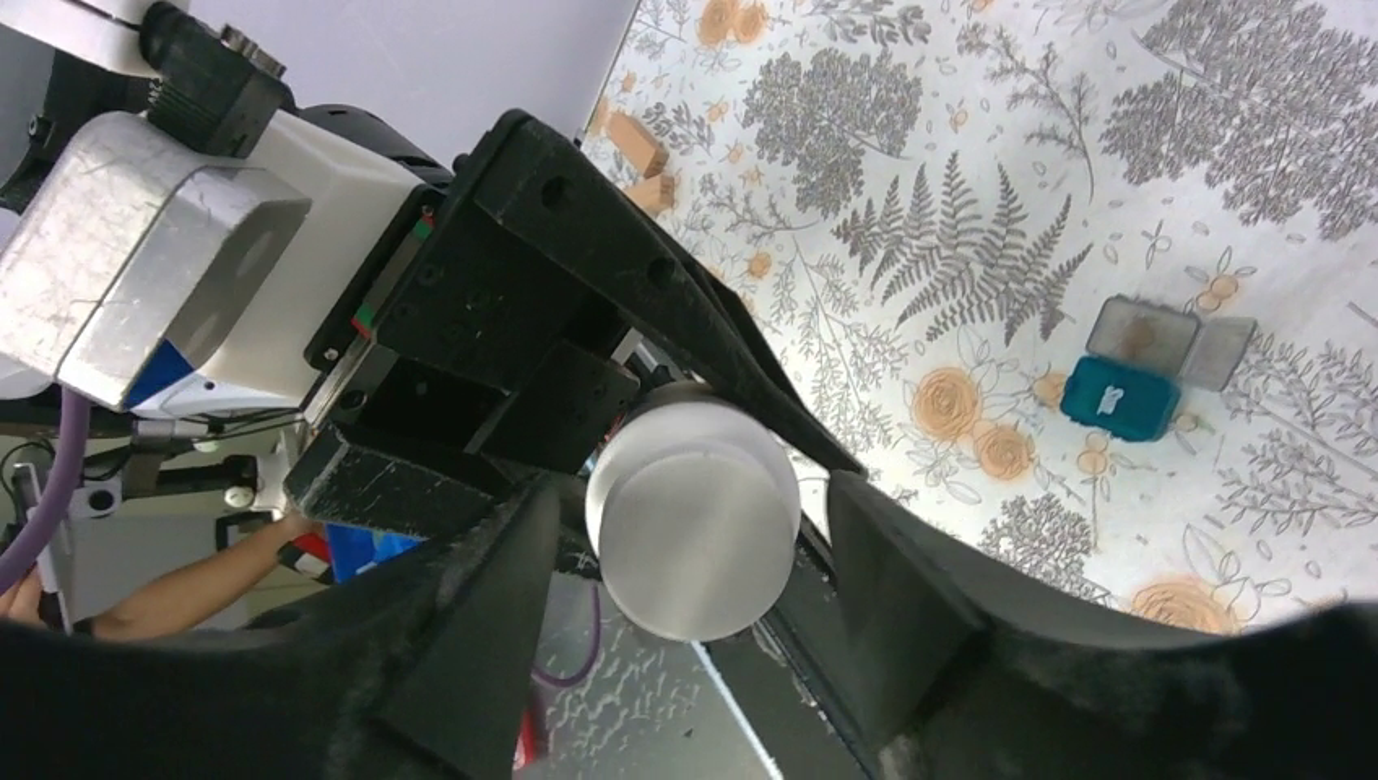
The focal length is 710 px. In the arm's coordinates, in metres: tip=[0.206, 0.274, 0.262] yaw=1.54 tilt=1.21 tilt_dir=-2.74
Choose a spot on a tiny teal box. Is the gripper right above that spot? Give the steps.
Tiny teal box: at (1118, 395)
Going straight down, the gripper lands at: (692, 484)
Offset right in the image ≈ 0.011 m
Offset up in the image ≈ 0.040 m
Image right, in the arm's axes = (cos(yaw), sin(yaw)) = (cos(1.54), sin(1.54)) = (0.031, 1.000)
Image up, in the arm's axes = (-sin(yaw), cos(yaw)) = (-1.000, 0.031)
Move = offset right × image right + offset up × image up = 0.011 × (0.031, 1.000) + 0.040 × (-1.000, 0.031) = (-0.040, 0.012) m
New position = tip + move = (0.206, 0.274) + (-0.040, 0.012) = (0.166, 0.286) m
Length of the move = √((-0.040)² + 0.012²) = 0.042 m
Lined up (within 0.02 m)? 0.042 ≥ 0.02, so no
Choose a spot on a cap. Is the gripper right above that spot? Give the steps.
Cap: at (694, 524)
Going straight down, the gripper lands at: (692, 484)
Offset right in the image ≈ 0.008 m
Offset up in the image ≈ -0.008 m
Image right, in the arm's axes = (cos(yaw), sin(yaw)) = (cos(1.54), sin(1.54)) = (0.031, 1.000)
Image up, in the arm's axes = (-sin(yaw), cos(yaw)) = (-1.000, 0.031)
Move = offset right × image right + offset up × image up = 0.008 × (0.031, 1.000) + (-0.008) × (-1.000, 0.031) = (0.008, 0.008) m
New position = tip + move = (0.206, 0.274) + (0.008, 0.008) = (0.214, 0.282) m
Length of the move = √(0.008² + 0.008²) = 0.011 m
Lined up (within 0.02 m)? 0.011 < 0.02, so yes
